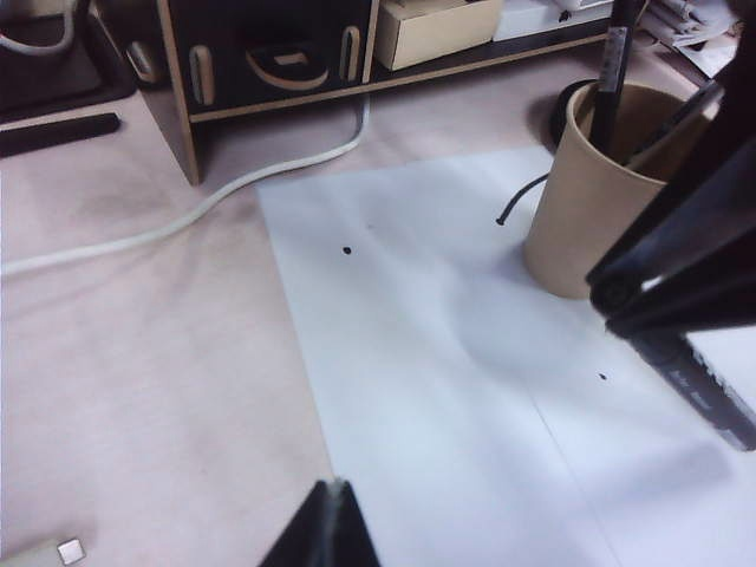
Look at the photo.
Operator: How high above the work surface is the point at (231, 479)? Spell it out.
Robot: zero centimetres
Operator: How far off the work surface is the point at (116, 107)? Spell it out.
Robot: zero centimetres
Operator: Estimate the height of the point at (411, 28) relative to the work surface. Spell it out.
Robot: seven centimetres
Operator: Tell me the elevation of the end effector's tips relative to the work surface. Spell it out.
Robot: twelve centimetres
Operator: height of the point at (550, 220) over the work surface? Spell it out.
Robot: four centimetres
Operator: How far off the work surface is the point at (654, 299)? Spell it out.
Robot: eleven centimetres
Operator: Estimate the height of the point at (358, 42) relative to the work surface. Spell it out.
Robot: seven centimetres
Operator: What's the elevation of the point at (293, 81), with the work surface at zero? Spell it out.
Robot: seven centimetres
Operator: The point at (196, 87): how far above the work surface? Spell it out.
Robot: six centimetres
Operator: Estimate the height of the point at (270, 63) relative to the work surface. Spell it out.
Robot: seven centimetres
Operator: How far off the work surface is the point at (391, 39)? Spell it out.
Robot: six centimetres
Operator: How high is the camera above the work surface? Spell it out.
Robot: twenty-two centimetres
